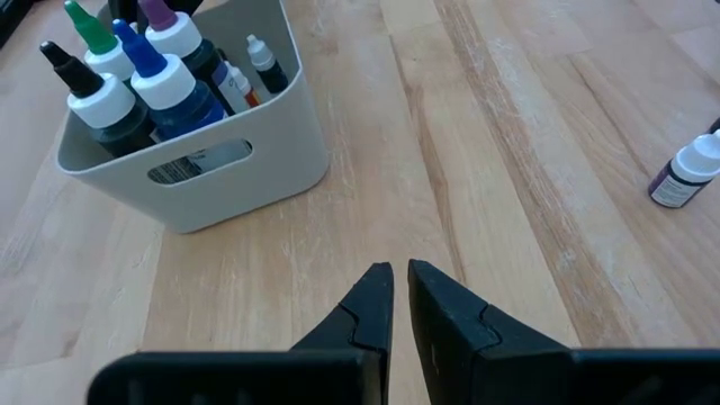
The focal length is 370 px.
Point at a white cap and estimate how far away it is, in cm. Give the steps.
Pixel: (101, 108)
Opposite edges: (81, 117), (124, 85)
Size in the image = sqrt((124 - 81)^2 + (117 - 85)^2) = 54 px
Physical size: about 2.6 cm
Distance from the camera = focal length * physical size / size in the image = 370 * 2.6 / 54 = 17.8 cm
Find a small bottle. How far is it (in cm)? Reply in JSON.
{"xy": [691, 170], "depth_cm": 17.0}
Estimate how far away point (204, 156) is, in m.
0.201
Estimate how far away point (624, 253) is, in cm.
18.5
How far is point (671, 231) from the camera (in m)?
0.186
